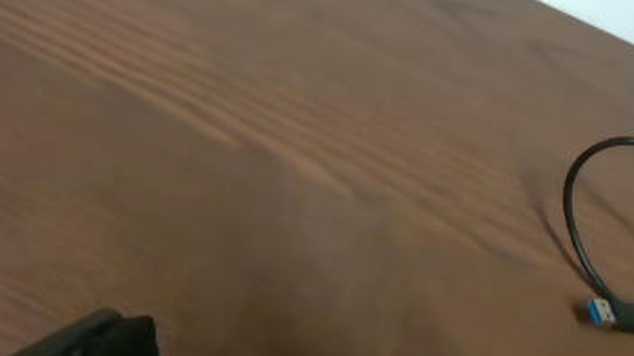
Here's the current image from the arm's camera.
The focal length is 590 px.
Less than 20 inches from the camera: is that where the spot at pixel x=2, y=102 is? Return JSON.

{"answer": true}

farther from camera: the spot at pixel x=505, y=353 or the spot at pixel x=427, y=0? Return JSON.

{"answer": "spot at pixel x=427, y=0"}

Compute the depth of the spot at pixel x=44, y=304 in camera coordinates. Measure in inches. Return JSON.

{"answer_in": 9.3}

